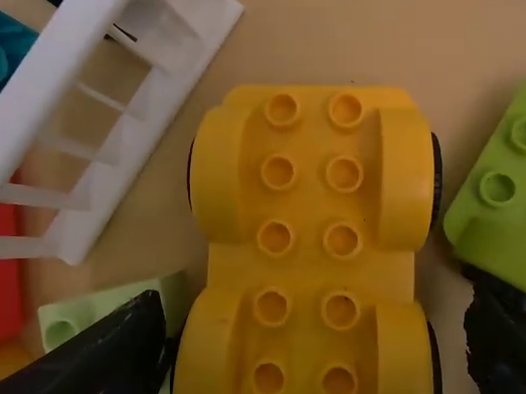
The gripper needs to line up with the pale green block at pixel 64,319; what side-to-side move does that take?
Close to 0.064 meters left.

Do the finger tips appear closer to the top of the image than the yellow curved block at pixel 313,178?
No.

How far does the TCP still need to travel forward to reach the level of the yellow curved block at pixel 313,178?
The yellow curved block at pixel 313,178: 0.015 meters.

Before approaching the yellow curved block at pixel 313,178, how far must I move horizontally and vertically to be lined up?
Move 0.000 meters left and 0.029 meters up to align with the yellow curved block at pixel 313,178.

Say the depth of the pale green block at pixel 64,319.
0.101 meters.

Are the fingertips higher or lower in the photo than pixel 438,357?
The fingertips are higher in the photo.

